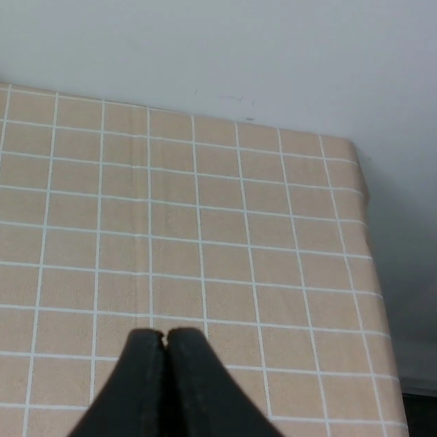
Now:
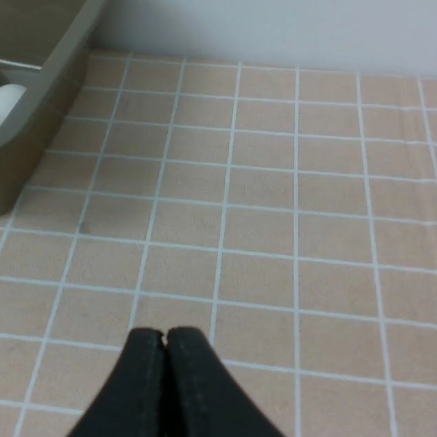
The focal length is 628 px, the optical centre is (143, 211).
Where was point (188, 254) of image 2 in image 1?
out of view
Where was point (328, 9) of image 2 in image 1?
[78, 54]
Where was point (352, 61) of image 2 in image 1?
[99, 91]
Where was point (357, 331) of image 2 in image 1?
[77, 321]
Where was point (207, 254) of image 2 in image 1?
out of view
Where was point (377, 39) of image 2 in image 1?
[117, 79]
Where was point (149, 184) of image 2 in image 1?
out of view
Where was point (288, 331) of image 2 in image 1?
[29, 325]
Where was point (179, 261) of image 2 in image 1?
out of view
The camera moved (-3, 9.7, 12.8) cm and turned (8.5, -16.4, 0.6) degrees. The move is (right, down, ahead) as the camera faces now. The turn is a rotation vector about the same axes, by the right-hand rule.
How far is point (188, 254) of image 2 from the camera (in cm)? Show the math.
In image 1: out of view, so can't triangulate
Estimated depth ≈ 40.2 cm
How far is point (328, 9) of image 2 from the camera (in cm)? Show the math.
In image 1: (78, 54)
Lens distortion: small
With the camera's turn undone = (78, 54) rotated by (-8.5, 16.4, -0.6) degrees = (258, 149)
Parallax in y = 149 - 9 = 140 px
Pixels from centre = 149 - 211 = -62 px
Depth = (focal length * move down - pixels from centre * move ahead) / parallax = (628 * 9.7 - (-62) * 12.8) / 140 = (6091.6 - (-793.6)) / 140 = 6885.2 / 140 = 49.2 cm
